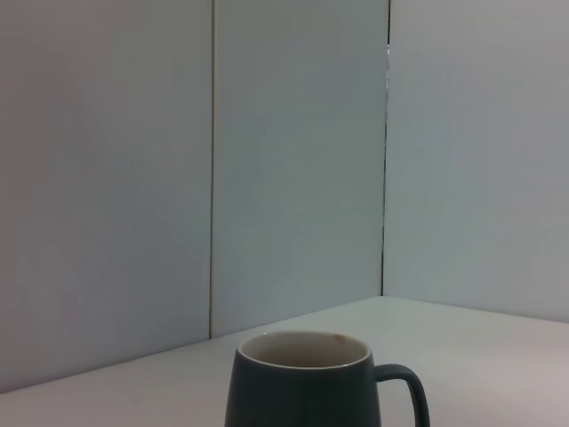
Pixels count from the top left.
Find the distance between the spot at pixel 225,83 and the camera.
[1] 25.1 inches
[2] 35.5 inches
1
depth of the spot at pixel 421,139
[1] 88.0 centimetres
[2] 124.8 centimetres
1
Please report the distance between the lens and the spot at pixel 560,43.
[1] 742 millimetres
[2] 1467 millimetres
1
